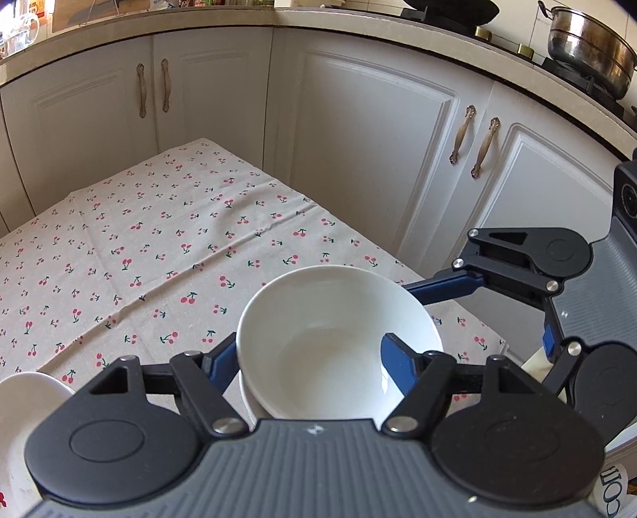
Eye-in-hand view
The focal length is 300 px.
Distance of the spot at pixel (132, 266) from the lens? 0.289 m
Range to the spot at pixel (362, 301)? 0.185 m
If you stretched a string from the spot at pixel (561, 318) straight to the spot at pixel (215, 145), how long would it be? 0.556 m
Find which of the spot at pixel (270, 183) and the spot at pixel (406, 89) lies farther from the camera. the spot at pixel (406, 89)
